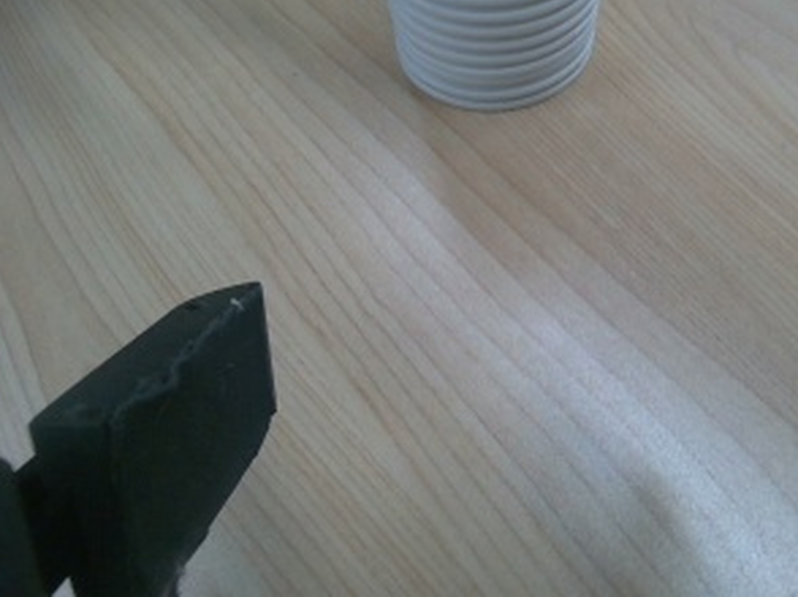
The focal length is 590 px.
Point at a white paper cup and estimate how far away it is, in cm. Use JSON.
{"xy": [495, 6], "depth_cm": 16.8}
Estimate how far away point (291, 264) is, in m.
0.180
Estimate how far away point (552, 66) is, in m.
0.194
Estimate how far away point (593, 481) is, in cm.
14.7
